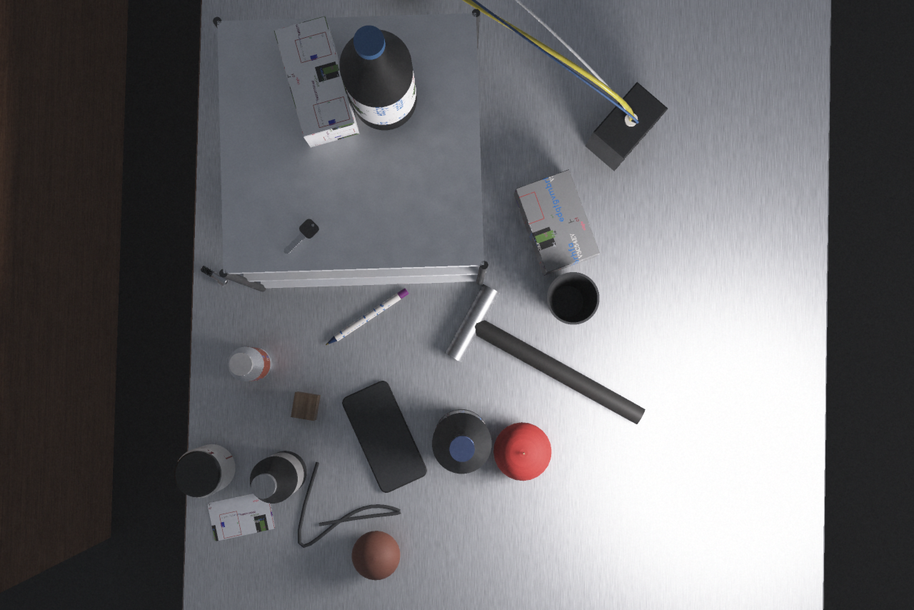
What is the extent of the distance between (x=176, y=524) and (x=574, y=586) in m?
1.14

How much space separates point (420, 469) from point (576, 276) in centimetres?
34.7

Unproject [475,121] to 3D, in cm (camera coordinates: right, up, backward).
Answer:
(2.2, 21.5, -168.1)

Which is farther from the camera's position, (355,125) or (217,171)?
(217,171)

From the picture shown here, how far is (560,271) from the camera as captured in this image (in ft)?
6.60

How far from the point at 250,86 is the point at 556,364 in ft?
1.94

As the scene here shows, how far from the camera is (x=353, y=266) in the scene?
5.494 ft

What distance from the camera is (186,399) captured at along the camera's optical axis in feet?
9.46

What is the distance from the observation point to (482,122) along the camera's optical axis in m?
2.02

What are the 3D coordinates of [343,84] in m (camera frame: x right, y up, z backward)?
(-0.128, 0.247, -1.605)

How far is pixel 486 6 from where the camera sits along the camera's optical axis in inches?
79.84

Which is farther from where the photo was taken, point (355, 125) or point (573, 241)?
point (573, 241)

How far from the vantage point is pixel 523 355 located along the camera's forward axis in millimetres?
1983

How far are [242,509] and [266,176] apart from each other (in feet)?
1.79

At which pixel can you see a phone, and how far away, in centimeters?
(384, 436), 199.5 centimeters

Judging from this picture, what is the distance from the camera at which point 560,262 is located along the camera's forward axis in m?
1.94

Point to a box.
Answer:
(316, 81)

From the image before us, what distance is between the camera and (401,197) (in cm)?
167.8
